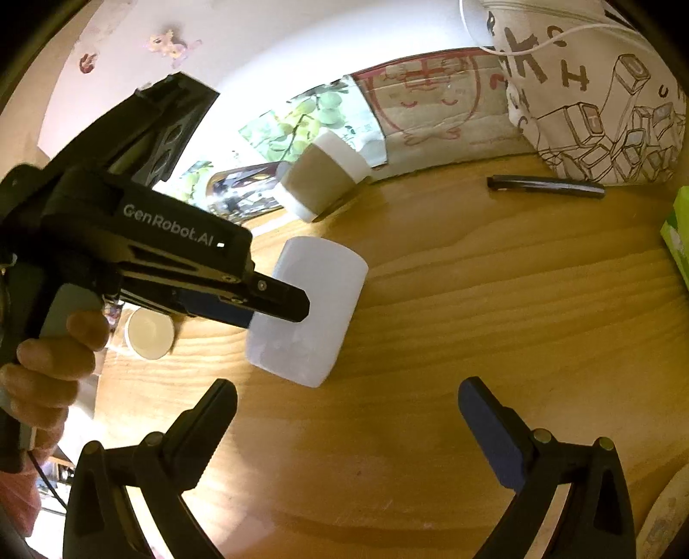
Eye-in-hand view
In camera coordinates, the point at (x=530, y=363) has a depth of 13 centimetres.
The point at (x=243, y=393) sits 21 centimetres from the camera.
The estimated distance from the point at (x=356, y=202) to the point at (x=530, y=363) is 21 centimetres.
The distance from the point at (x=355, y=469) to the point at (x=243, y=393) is 12 centimetres.
